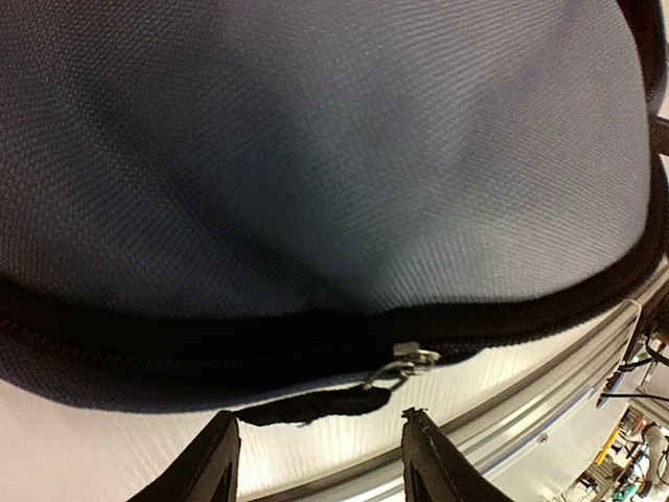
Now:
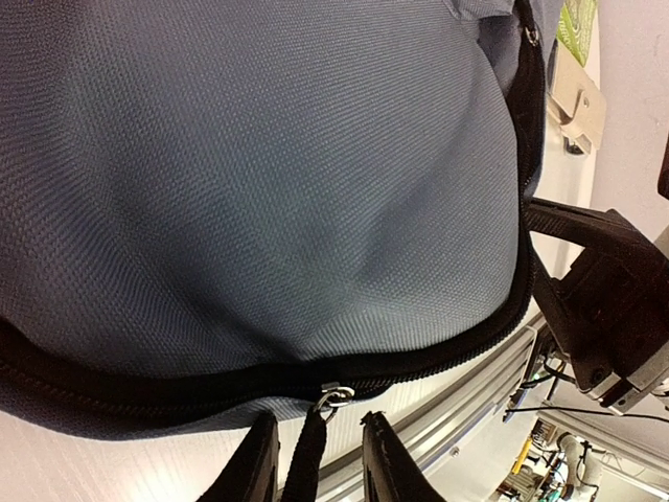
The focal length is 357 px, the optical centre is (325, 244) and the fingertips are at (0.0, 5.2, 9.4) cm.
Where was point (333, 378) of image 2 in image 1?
[410, 337]
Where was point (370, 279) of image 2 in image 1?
[468, 180]
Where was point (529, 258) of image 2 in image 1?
[663, 187]
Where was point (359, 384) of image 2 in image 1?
[446, 346]
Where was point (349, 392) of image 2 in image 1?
[432, 357]
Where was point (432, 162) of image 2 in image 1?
[539, 42]
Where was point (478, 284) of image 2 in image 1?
[610, 208]
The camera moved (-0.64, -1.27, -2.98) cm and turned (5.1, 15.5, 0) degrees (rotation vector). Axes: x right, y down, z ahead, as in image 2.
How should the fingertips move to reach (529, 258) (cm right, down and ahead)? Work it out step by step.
Match in image 1: (663, 187)
Lens distortion: too large to triangulate
Depth ≈ 12.7 cm
Right of the camera ≈ 8.2 cm
Down from the camera ≈ 0.6 cm
From the fingertips = (right, down, depth) - fingertips = (8.2, 0.6, 12.7) - (0.0, 5.2, 9.4) = (8.2, -4.6, 3.3) cm
Would the fingertips close on that exact spot? no
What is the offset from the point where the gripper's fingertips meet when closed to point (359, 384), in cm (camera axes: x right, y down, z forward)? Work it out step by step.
Match in image 1: (446, 346)
Lens distortion: too large to triangulate
Depth ≈ 10.0 cm
Right of the camera ≈ 1.0 cm
Down from the camera ≈ 4.1 cm
From the fingertips = (right, down, depth) - fingertips = (1.0, 4.1, 10.0) - (0.0, 5.2, 9.4) = (1.0, -1.1, 0.6) cm
Would the fingertips close on that exact spot? maybe
